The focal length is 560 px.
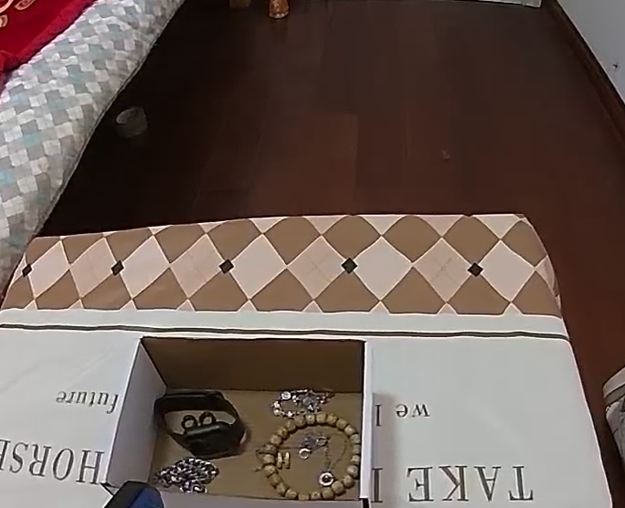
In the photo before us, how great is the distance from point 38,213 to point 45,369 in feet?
1.015

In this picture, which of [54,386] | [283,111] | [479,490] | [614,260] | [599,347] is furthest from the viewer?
[283,111]

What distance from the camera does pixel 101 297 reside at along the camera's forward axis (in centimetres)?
54.1

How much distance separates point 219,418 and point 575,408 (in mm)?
293

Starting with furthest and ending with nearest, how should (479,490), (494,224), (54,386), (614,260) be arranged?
(614,260), (494,224), (54,386), (479,490)

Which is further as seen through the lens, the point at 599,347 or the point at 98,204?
the point at 98,204

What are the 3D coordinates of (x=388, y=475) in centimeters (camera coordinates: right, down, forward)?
(5.4, 16.4, 39.4)

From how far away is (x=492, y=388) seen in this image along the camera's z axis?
43.6 cm

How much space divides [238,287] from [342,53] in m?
1.441

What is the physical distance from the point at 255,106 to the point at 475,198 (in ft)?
2.287

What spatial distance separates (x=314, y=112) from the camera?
154.1cm

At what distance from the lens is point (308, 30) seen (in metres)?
1.928

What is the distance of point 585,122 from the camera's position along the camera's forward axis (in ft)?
4.805

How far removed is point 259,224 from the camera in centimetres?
58.7

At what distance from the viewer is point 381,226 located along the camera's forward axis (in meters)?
0.574

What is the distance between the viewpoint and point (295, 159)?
139.8cm

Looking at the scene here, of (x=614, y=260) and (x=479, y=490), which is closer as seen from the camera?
(x=479, y=490)

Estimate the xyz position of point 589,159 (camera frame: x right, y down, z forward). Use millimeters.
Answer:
(716, -267, 1345)

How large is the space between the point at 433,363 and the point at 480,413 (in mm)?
59

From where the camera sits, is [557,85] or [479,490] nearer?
[479,490]

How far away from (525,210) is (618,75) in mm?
623

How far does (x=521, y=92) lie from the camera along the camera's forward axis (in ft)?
5.174

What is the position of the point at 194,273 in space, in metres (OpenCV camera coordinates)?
(-0.117, 0.018, 0.549)
